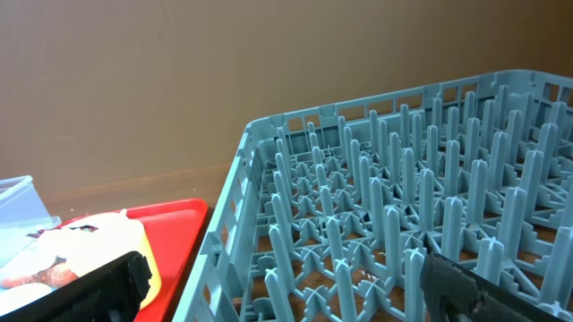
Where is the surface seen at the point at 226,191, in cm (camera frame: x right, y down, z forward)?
(-6.3, 3.5, 32.5)

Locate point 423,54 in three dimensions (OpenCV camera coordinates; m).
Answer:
(0.259, -0.197, 0.535)

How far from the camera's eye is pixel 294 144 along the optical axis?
562 mm

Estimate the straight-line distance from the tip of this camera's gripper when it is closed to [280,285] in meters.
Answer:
0.151

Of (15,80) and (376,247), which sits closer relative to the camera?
(376,247)

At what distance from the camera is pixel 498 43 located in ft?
1.703

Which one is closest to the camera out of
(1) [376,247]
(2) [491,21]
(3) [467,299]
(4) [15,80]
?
(3) [467,299]

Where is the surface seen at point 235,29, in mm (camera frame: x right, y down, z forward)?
(-90, -241, 534)

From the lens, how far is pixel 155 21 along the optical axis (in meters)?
0.533

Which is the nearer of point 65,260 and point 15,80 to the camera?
point 65,260

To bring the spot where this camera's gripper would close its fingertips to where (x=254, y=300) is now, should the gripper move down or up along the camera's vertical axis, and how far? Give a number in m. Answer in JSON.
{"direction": "down", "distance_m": 0.101}

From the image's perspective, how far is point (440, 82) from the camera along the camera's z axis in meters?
0.508

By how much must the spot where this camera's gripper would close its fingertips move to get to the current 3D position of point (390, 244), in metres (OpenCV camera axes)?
(0.099, 0.043, 0.173)

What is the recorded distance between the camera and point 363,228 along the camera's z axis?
1.161ft

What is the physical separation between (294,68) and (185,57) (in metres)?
0.210

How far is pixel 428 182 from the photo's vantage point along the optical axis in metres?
0.300

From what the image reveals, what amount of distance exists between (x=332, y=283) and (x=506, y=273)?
158mm

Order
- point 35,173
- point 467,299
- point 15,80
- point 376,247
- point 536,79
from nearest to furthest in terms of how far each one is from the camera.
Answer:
point 467,299, point 376,247, point 536,79, point 15,80, point 35,173

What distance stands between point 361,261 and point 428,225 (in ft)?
0.283

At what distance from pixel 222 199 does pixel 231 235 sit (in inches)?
1.60

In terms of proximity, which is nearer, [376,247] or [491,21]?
[376,247]

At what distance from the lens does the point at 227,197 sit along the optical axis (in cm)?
31.7

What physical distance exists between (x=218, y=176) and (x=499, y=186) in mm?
465

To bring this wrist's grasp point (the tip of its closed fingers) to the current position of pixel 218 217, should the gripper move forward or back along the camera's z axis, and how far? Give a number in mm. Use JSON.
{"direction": "forward", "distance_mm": 188}

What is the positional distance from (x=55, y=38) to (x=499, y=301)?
74.0cm

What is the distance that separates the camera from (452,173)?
1.203ft

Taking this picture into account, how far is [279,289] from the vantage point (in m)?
0.229
